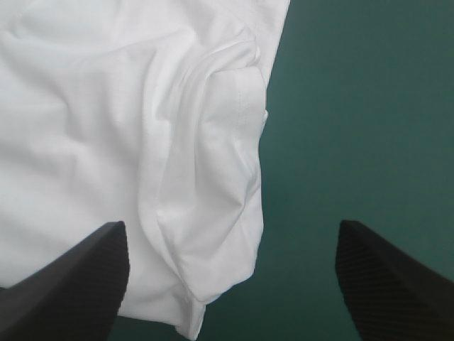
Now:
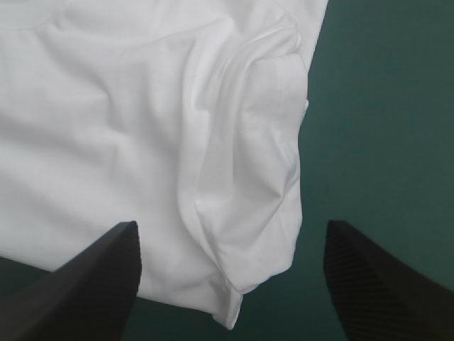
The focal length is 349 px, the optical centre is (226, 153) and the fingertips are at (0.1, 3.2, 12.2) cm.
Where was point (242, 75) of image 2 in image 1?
[202, 86]
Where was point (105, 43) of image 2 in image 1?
[63, 51]
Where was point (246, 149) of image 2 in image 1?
[207, 159]
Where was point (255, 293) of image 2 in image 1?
[217, 303]
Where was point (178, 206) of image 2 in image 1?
[139, 217]
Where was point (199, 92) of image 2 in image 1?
[160, 103]
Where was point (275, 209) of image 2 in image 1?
[236, 218]
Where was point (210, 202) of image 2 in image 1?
[171, 213]
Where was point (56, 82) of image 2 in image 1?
[11, 90]
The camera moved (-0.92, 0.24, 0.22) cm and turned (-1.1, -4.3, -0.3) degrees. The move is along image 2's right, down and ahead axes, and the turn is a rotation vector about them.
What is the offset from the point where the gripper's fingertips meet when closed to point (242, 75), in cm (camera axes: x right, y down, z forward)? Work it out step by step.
Same point in image 1: (202, 86)
Lens distortion: small
With the camera's turn undone = (202, 86) rotated by (1.1, 4.3, 0.3) degrees = (229, 79)
Shift in x = 229 - 242 = -13 px
Pixels from centre = 229 - 226 = 3 px
Depth = (focal length * move right - pixels from centre * move ahead) / shift = (349 * (-0.92) - 3 * 0.22) / (-13) = (-321.08 - 0.66) / (-13) = -321.74 / (-13) = 24.7 cm
Right of the camera = (x - centre x) * depth / focal length = (242 - 226) * 24.7 / 349 = 1.1 cm
Down from the camera = (y - centre y) * depth / focal length = (75 - 153) * 24.7 / 349 = -5.5 cm
From the fingertips = (right, down, depth) - fingertips = (1.1, -5.5, 24.7) - (0.1, 3.2, 12.2) = (1.0, -8.7, 12.5) cm
Would closing now pinch that exact spot? no
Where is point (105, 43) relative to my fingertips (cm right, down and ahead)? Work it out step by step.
Same point in image 1: (63, 51)
Lens distortion: small
With the camera's turn undone = (63, 51) rotated by (1.1, 4.3, 0.3) degrees = (94, 46)
Shift in x = 94 - 105 = -11 px
Pixels from centre = 94 - 226 = -132 px
Depth = (focal length * move right - pixels from centre * move ahead) / shift = (349 * (-0.92) - (-132) * 0.22) / (-11) = (-321.08 - (-29.04)) / (-11) = -292.04 / (-11) = 26.5 cm
Right of the camera = (x - centre x) * depth / focal length = (105 - 226) * 26.5 / 349 = -9.2 cm
Down from the camera = (y - centre y) * depth / focal length = (43 - 153) * 26.5 / 349 = -8.4 cm
From the fingertips = (right, down, depth) - fingertips = (-9.2, -8.4, 26.5) - (0.1, 3.2, 12.2) = (-9.3, -11.6, 14.3) cm
Would closing now pinch that exact spot? no
